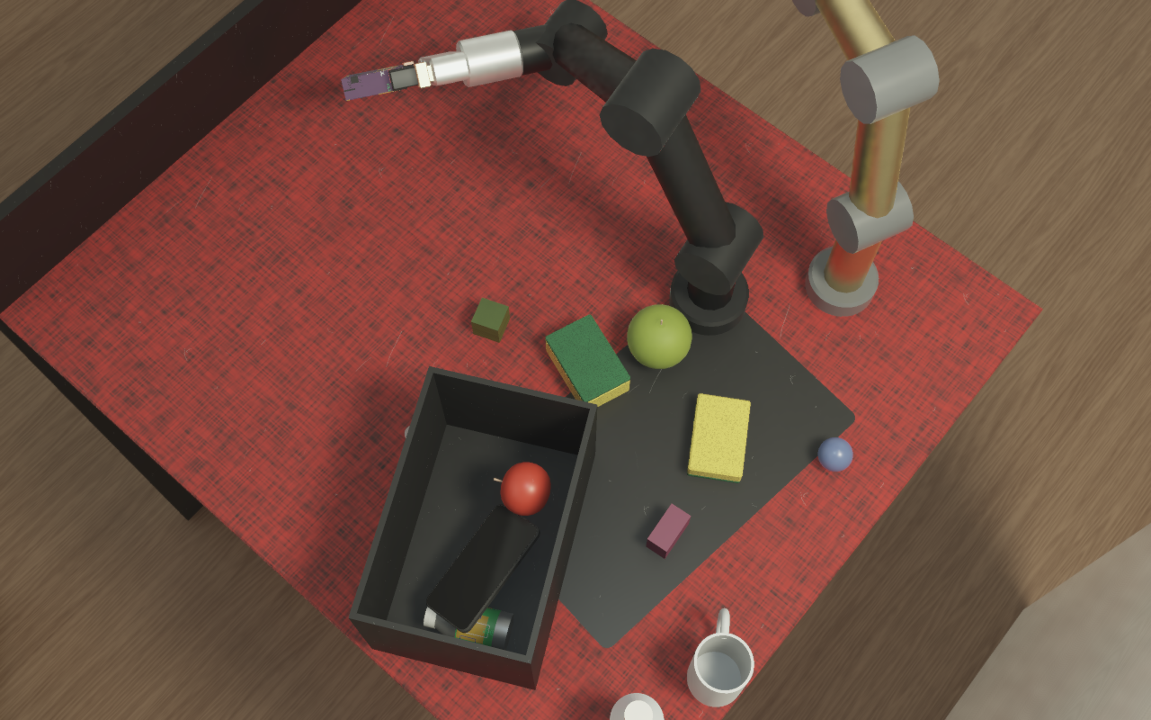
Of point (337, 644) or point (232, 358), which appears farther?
point (337, 644)

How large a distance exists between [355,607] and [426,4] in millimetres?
957

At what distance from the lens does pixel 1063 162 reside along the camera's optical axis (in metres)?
2.843

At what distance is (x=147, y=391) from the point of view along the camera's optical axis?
1621mm

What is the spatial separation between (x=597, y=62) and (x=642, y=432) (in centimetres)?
46.2

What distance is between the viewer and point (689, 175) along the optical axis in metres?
1.409

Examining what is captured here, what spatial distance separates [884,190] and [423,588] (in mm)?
717

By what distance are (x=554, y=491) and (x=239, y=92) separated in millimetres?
737

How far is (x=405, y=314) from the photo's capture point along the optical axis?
1.666m

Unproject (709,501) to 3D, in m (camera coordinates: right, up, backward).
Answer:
(0.167, -0.176, -1.561)

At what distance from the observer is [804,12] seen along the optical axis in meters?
1.558

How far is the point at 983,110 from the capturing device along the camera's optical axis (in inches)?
114.17

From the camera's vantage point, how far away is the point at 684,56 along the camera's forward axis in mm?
2961

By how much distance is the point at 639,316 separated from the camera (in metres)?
1.592

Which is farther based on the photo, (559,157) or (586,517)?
(559,157)

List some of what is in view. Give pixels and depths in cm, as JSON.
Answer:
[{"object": "cube", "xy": [490, 319], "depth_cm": 162.1}, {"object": "sponge", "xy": [718, 438], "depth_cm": 156.7}]

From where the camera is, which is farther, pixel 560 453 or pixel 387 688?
pixel 387 688

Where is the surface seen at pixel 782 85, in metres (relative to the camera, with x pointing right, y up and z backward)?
(0.483, 0.638, -2.927)
